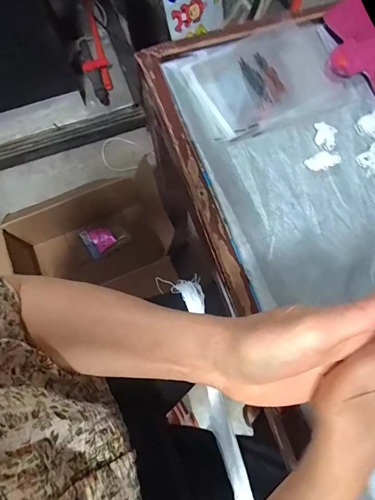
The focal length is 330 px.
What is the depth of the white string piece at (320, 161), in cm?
40.2
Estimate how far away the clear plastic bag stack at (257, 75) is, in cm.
44.6
